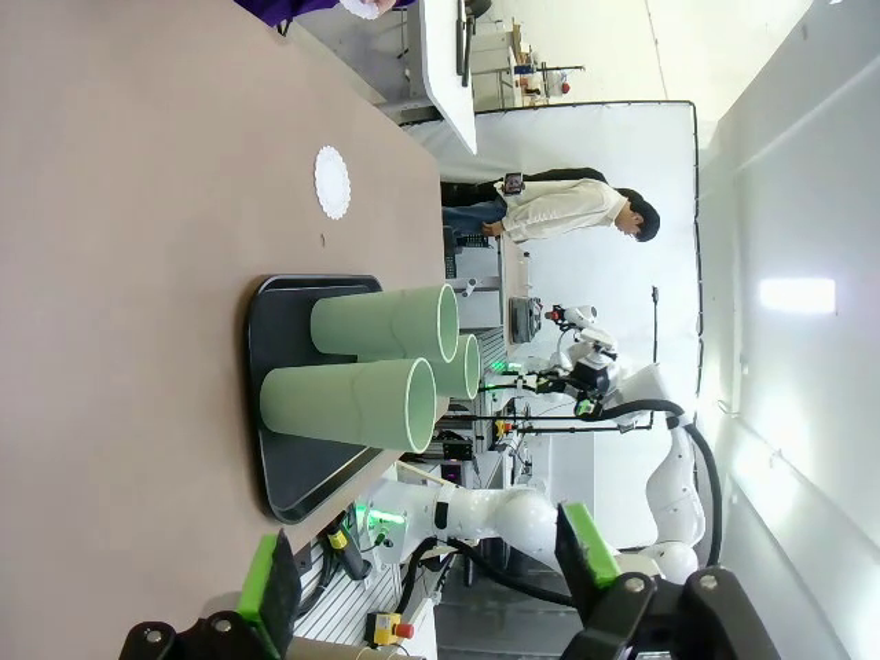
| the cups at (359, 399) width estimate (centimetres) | 7.3 |
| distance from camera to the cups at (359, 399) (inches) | 16.4 |
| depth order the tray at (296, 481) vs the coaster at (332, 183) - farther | coaster |
